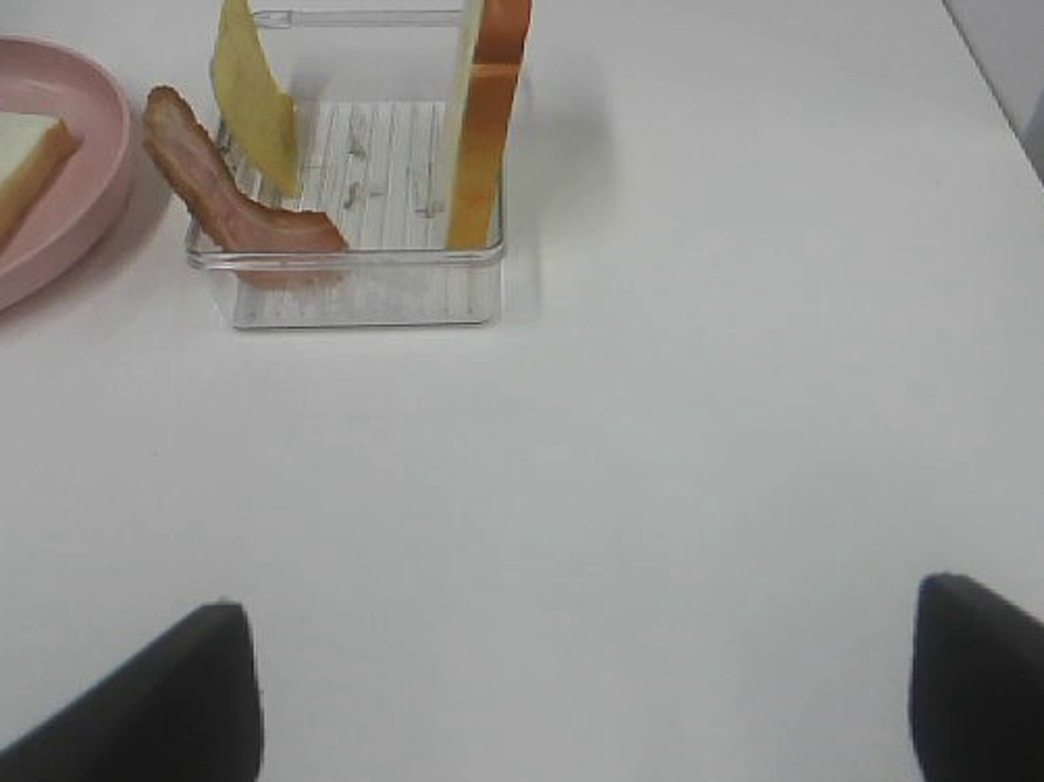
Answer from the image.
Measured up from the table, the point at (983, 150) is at 0 millimetres.
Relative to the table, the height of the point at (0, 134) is 24 millimetres.
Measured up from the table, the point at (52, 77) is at 17 millimetres.
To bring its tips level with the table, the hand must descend 235 millimetres.
